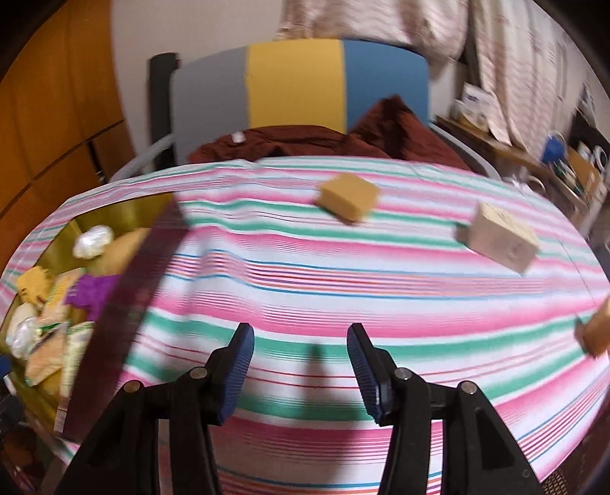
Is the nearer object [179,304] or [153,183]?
[179,304]

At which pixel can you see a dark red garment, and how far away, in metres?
(324, 141), 0.782 metres

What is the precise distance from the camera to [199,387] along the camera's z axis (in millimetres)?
66

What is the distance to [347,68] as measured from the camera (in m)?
0.65

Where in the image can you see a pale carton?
(500, 238)

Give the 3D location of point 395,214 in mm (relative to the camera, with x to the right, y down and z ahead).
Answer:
(124, -67, 279)

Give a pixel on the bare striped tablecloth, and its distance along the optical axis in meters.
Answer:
[343, 267], 0.217 meters

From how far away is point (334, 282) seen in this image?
0.670 feet

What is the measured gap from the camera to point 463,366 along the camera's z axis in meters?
0.14

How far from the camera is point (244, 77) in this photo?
2.269 feet

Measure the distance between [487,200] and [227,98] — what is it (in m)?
0.95

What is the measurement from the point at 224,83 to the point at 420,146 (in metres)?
0.79

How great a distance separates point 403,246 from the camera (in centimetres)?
23.6

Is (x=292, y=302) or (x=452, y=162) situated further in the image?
(x=452, y=162)

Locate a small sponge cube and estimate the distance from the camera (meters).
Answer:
(349, 198), 0.250 meters

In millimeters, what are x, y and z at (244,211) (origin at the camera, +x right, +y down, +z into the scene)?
(-70, -70, 287)

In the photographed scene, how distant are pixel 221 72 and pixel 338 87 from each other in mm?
482

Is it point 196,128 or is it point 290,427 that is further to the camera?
point 196,128

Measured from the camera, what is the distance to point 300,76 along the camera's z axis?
683 millimetres

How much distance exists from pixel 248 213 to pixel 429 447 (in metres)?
0.29

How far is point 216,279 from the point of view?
0.20 m
